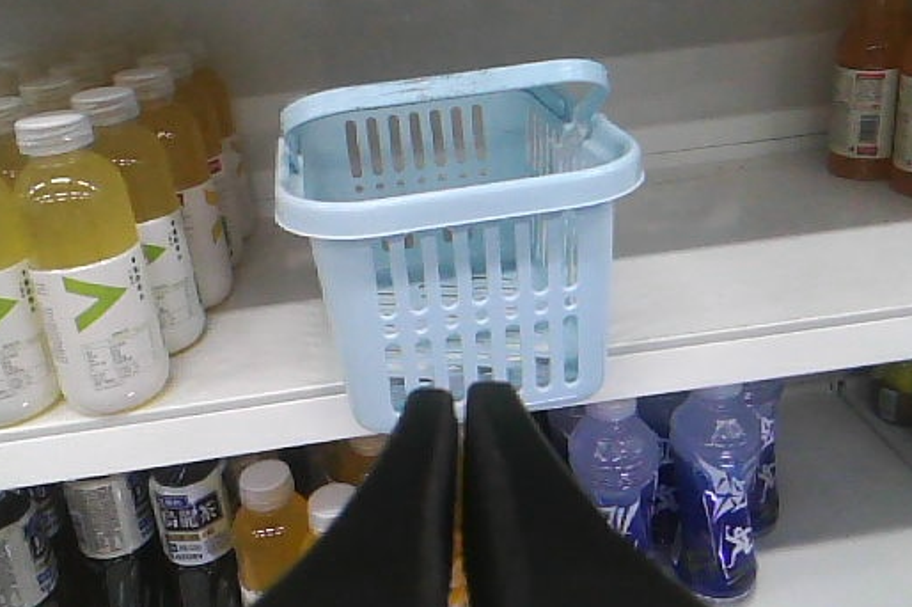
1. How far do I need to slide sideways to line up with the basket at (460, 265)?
right: 0.7 centimetres
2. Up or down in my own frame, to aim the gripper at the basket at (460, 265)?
down
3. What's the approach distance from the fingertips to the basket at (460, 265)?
31.6 centimetres
